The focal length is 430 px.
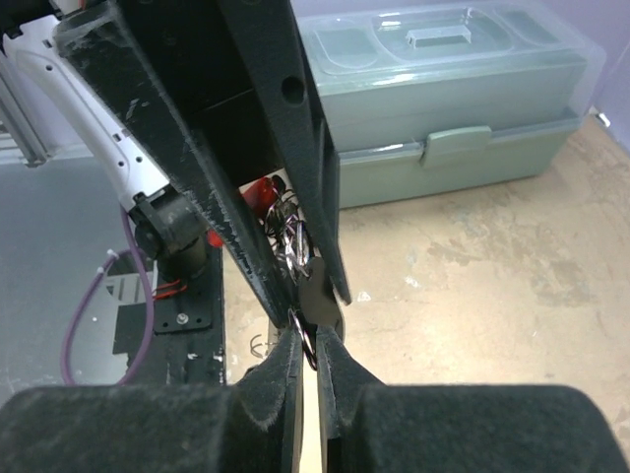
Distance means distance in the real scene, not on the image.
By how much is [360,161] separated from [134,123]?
1.447 feet

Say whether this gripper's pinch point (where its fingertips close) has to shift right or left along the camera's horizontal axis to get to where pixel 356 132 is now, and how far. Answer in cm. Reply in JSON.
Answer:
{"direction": "right", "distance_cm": 5.5}

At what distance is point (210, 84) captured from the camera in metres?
0.160

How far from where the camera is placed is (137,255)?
0.531 metres

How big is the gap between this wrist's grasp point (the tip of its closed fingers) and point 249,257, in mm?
31

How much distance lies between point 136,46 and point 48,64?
359 mm

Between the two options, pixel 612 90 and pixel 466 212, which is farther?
pixel 612 90

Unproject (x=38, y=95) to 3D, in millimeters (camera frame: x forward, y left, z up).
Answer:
(657, 426, 218)

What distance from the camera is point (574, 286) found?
56.9cm

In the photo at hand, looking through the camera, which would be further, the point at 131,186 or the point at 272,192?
the point at 131,186

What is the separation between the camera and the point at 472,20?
59.6cm

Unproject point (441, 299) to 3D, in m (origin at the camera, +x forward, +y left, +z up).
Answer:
(0.555, -0.165, -0.082)

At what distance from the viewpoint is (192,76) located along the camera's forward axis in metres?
0.156

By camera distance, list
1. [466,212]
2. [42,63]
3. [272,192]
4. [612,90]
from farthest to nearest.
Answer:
[612,90] > [466,212] > [42,63] > [272,192]

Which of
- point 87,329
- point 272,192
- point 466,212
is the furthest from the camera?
point 466,212

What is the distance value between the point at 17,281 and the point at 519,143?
0.713 m

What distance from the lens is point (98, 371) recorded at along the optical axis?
485 millimetres

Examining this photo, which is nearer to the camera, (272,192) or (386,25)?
(272,192)

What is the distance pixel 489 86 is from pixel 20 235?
674 mm

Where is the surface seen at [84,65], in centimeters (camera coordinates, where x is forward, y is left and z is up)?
(12.8, 6.9, 5.1)

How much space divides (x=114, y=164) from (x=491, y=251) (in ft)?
1.624

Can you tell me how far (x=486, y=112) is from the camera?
56.1 centimetres

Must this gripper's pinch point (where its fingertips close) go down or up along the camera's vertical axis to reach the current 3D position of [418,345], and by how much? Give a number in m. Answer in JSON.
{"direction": "down", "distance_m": 0.103}

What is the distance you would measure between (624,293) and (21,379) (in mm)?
755

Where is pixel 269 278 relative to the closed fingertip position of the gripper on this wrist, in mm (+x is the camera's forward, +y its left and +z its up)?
(11, 15, 13)

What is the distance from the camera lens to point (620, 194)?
0.681 m

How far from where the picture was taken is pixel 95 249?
596mm
